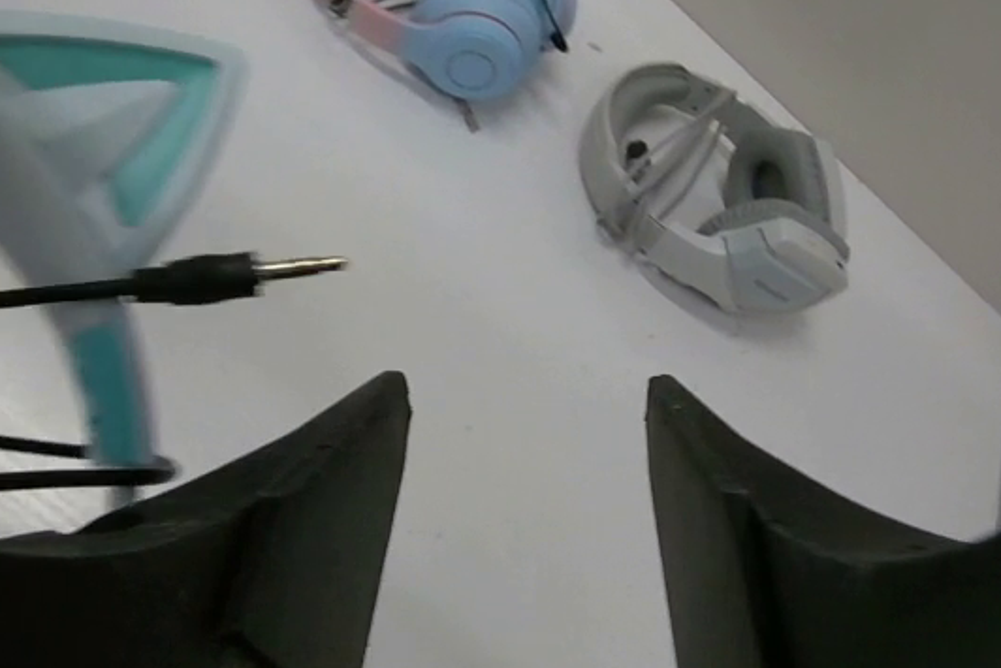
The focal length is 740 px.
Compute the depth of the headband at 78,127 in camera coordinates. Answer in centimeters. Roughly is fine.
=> The depth is 12 centimeters.
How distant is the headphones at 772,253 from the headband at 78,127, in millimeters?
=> My estimate is 436 millimeters.
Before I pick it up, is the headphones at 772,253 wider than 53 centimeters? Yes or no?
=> no
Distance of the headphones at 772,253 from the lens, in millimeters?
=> The depth is 494 millimeters.
